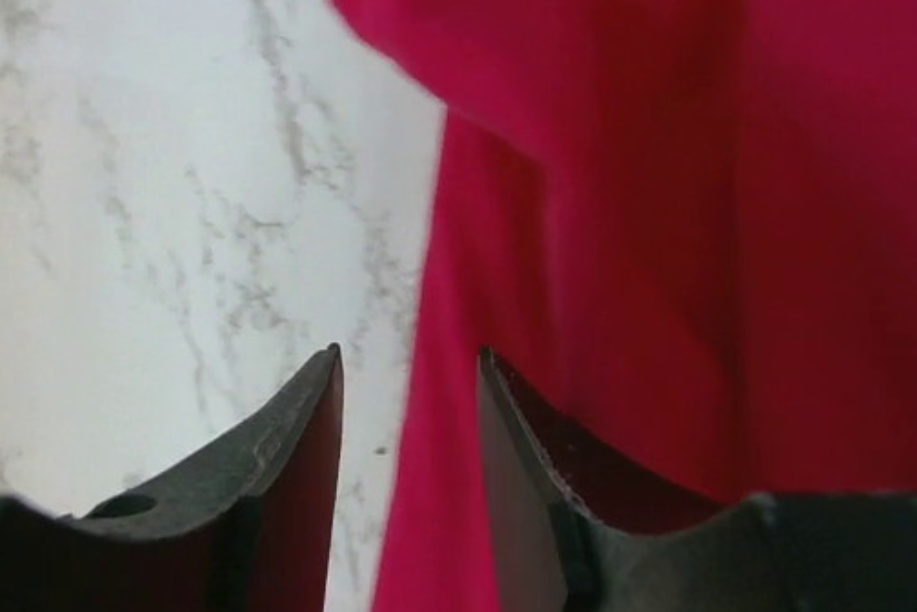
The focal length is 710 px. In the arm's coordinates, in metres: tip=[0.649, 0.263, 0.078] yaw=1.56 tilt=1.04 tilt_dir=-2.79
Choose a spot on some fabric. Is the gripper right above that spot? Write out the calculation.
Fabric: at (717, 86)
Where the gripper would land: (512, 356)
Offset right in the picture ~ 0.058 m
Offset up in the picture ~ 0.058 m
Picture right, in the arm's axes = (cos(yaw), sin(yaw)) = (cos(1.56), sin(1.56)) = (0.011, 1.000)
Picture up, in the arm's axes = (-sin(yaw), cos(yaw)) = (-1.000, 0.011)
Move = offset right * picture right + offset up * picture up = 0.058 * (0.011, 1.000) + 0.058 * (-1.000, 0.011) = (-0.057, 0.059) m
Goal = tip + move = (0.649, 0.263) + (-0.057, 0.059) = (0.592, 0.322) m
Distance to move = sqrt((-0.057)**2 + 0.059**2) = 0.082 m
Lined up (within 0.02 m)? 0.082 >= 0.02, so no
